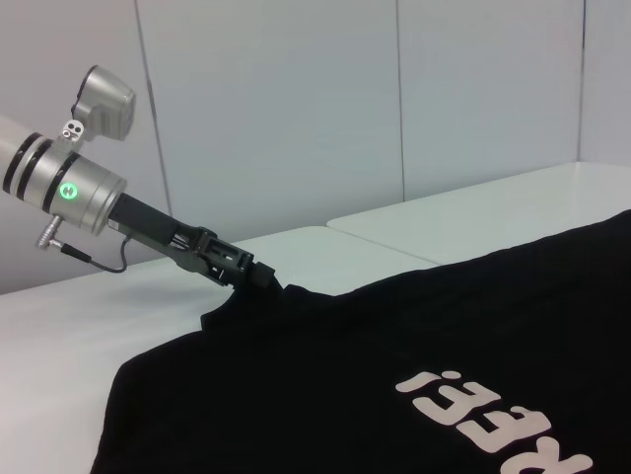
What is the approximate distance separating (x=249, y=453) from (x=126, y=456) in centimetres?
7.5

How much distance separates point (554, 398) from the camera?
0.393 metres

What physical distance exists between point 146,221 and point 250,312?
0.124 m

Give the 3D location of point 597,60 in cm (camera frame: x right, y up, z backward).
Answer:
(49.5, 31.8, -108.0)

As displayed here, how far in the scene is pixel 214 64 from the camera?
0.829 meters

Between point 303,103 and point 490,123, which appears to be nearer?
point 303,103

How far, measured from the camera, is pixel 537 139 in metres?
1.115

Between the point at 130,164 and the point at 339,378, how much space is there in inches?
19.87

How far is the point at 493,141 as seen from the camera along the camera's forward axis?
1.073 metres

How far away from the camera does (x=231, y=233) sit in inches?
35.27

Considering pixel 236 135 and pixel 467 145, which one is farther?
pixel 467 145

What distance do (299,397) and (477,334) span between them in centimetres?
16.7

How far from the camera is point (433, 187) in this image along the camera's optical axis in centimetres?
104.1

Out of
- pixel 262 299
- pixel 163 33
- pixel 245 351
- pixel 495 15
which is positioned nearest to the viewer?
pixel 245 351

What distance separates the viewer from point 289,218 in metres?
0.933

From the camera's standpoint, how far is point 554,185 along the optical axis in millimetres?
1010

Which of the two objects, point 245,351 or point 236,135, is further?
point 236,135

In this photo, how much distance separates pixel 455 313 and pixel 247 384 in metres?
0.205

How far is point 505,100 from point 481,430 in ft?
2.680

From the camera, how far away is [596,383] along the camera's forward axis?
40.7 centimetres

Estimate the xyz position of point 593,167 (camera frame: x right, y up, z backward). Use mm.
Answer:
(500, 131, -1111)

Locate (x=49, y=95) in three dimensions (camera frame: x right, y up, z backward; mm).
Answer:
(-337, 178, -748)

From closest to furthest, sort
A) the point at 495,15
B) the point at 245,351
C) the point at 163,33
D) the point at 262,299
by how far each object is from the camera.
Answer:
1. the point at 245,351
2. the point at 262,299
3. the point at 163,33
4. the point at 495,15
